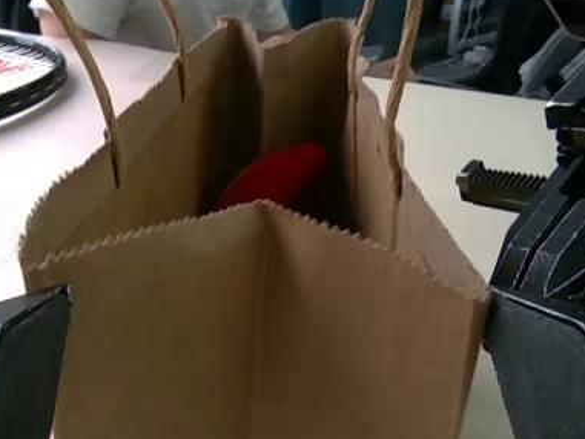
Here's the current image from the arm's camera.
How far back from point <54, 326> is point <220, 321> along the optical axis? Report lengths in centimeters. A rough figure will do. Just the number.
4
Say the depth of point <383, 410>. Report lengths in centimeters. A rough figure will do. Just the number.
12
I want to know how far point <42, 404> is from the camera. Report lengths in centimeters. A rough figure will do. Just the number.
8
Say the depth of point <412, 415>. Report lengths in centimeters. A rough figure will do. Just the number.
11
